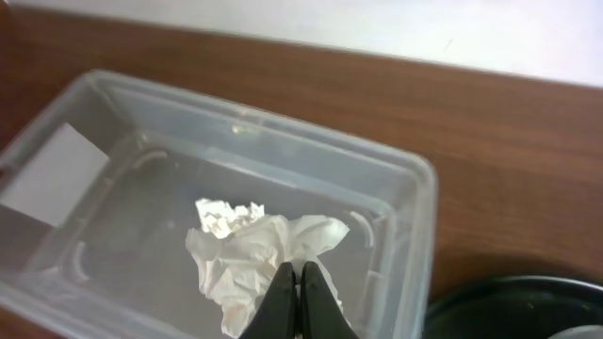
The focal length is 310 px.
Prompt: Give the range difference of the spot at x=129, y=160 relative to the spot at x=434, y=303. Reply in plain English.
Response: 3.5in farther.

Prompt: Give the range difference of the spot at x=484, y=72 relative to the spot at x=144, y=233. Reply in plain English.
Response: 3.8in farther.

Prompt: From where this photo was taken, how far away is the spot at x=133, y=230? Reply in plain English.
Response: Estimated at 12.3in.

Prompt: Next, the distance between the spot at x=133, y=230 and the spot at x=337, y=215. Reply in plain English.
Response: They're about 8.3in apart.

